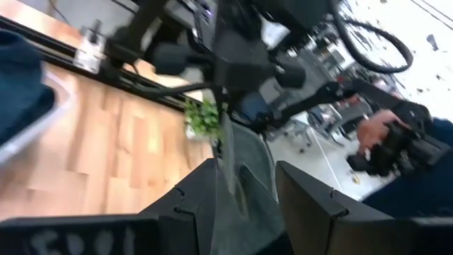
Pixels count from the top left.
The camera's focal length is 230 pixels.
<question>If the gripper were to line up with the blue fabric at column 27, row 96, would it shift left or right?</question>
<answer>left</answer>
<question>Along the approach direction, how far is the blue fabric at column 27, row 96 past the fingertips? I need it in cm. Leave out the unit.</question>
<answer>25.3</answer>
